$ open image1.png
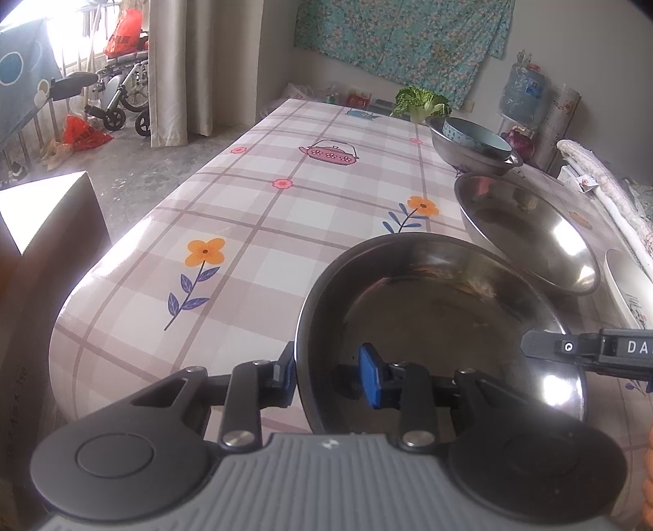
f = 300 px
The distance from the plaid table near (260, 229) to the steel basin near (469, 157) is 0.306 m.
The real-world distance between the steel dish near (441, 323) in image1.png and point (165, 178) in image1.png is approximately 1.307 m.
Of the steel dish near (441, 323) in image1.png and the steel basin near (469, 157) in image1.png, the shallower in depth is the steel dish.
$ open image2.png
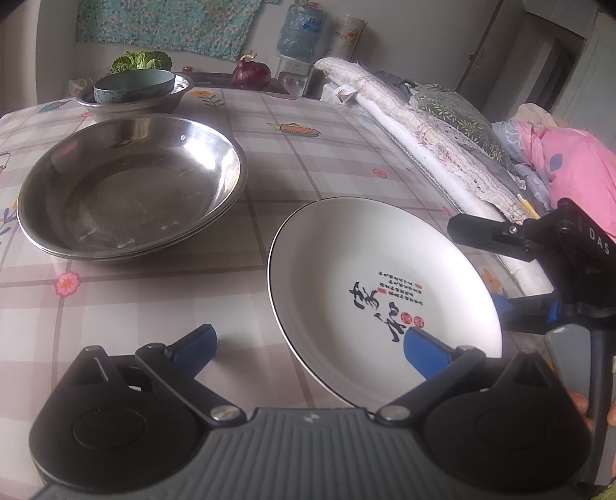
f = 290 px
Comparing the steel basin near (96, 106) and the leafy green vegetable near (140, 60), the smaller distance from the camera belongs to the steel basin.
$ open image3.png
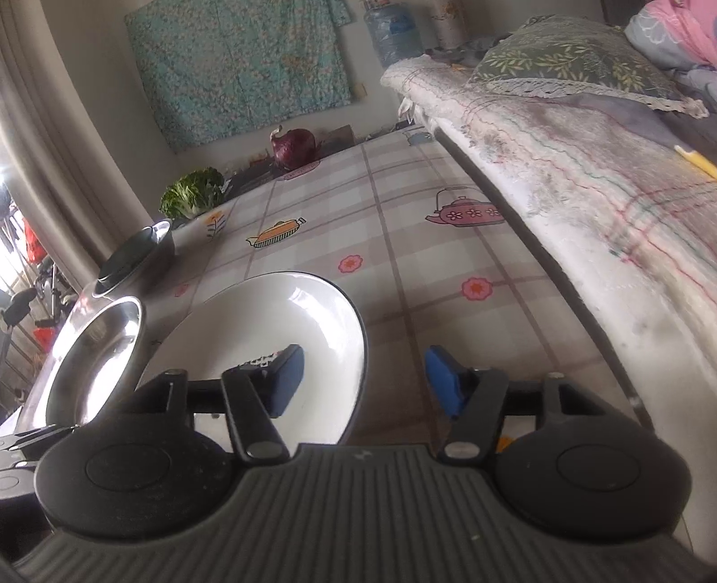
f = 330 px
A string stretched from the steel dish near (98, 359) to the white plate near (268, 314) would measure 0.286 m.
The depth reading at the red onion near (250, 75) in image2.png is 0.553 m.
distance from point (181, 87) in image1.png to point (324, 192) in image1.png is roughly 1.378 m
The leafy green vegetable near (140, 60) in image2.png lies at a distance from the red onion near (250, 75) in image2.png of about 0.272 m.
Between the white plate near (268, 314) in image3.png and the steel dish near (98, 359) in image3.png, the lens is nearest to the white plate.
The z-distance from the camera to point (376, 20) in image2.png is 1.534 m.
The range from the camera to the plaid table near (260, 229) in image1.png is 0.246 m.
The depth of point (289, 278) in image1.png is 0.213 m.
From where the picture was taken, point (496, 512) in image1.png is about 0.036 m away.
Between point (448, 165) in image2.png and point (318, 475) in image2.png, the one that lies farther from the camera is point (448, 165) in image2.png.
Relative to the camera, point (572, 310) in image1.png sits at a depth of 0.237 m.
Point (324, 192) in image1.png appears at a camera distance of 0.297 m.
